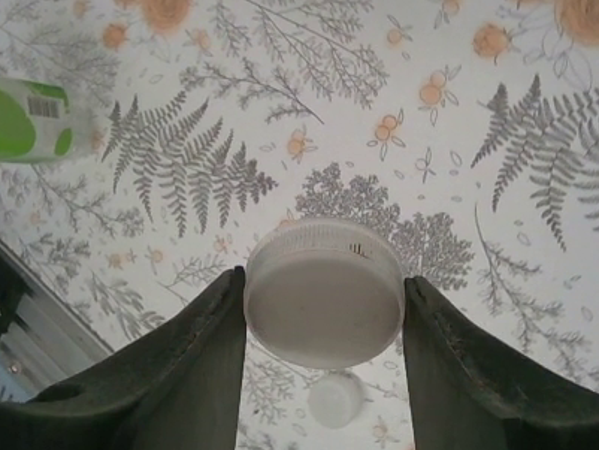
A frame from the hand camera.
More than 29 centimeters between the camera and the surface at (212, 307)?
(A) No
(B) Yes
(A)

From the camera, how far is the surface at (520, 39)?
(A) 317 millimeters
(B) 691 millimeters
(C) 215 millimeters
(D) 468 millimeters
(A)

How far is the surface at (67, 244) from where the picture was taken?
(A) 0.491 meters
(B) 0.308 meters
(A)

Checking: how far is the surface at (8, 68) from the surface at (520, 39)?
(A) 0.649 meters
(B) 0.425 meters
(B)

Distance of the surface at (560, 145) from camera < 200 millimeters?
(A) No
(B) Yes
(A)

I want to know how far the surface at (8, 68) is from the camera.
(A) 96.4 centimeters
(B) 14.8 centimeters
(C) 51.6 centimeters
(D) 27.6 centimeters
(C)

